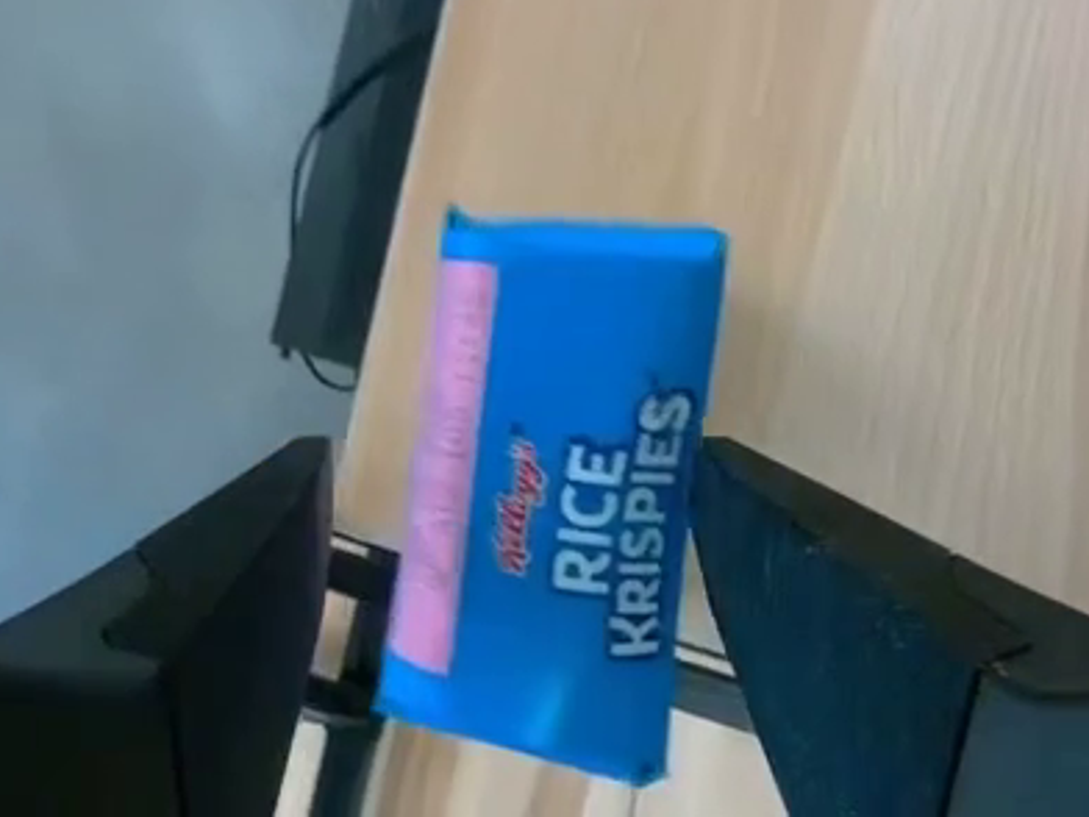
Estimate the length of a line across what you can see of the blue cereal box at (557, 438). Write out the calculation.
True span: about 6.7 cm
Opposite edges: (519, 747), (585, 223)
Span in pixels = sqrt((585 - 519)^2 + (747 - 223)^2) = 528 px
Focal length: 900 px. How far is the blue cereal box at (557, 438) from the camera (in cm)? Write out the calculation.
Depth = focal length * true span / span in pixels = 900 * 6.7 / 528 = 11.4 cm
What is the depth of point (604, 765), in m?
0.115
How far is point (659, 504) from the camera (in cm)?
11.1
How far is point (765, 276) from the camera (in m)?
0.225
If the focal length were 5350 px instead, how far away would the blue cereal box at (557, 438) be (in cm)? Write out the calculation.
Depth = focal length * true span / span in pixels = 5350 * 6.7 / 528 = 67.9 cm
